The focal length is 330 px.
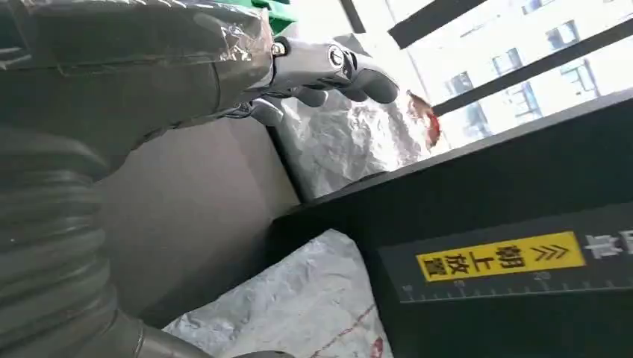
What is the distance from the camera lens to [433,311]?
24.9cm

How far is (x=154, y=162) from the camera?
0.24 metres

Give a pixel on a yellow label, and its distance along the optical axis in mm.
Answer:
[500,256], 211 mm

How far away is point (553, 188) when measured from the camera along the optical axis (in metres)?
0.18

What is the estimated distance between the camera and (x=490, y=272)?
218 millimetres

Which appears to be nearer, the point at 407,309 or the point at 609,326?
the point at 609,326

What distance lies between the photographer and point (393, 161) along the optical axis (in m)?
0.42

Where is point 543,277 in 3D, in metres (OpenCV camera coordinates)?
(0.142, 0.061, 0.201)

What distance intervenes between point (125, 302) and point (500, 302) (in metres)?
0.24

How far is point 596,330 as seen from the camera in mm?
194

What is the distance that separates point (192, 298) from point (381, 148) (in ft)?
0.90

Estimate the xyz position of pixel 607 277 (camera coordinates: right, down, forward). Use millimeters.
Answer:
(167, 56, 184)

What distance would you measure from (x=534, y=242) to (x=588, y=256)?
0.03 metres

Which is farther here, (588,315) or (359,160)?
(359,160)

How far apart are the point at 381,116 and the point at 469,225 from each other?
0.805 ft

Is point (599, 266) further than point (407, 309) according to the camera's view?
No

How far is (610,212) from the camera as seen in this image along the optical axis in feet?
0.57

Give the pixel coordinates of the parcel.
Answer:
(298, 305)

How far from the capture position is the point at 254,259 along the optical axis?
28.1 cm
